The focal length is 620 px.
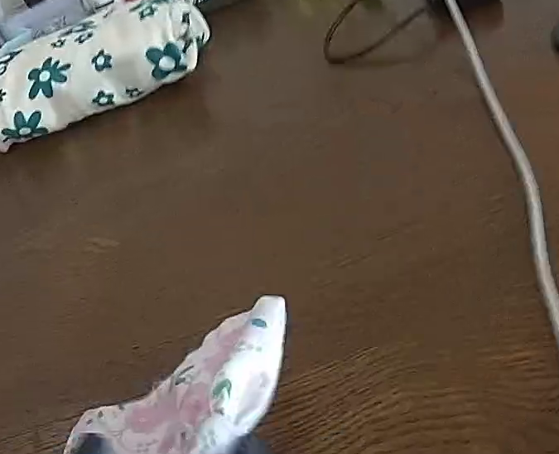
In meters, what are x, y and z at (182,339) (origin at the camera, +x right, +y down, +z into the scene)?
(-0.037, 0.043, 0.230)

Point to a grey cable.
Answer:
(537, 202)

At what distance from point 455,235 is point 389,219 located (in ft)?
0.097

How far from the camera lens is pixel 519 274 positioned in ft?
0.682

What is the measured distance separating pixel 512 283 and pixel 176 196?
0.556 feet

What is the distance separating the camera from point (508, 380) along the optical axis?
0.179m

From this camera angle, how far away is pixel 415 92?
313 millimetres

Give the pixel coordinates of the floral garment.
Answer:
(206, 401)

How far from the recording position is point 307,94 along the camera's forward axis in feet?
1.127

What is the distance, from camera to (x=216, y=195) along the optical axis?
29.6 centimetres

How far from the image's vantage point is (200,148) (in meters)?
0.333

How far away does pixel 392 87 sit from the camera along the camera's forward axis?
0.324 meters

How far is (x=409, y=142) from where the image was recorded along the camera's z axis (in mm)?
283

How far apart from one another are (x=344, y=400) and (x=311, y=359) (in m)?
0.021

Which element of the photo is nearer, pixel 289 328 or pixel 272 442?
pixel 272 442

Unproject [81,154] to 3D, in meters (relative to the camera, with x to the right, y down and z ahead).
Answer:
(-0.124, -0.048, 0.376)

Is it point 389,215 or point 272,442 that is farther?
point 389,215

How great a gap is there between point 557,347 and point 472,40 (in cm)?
21.2

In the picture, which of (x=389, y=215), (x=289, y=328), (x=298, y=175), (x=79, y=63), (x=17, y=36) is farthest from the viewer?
(x=17, y=36)
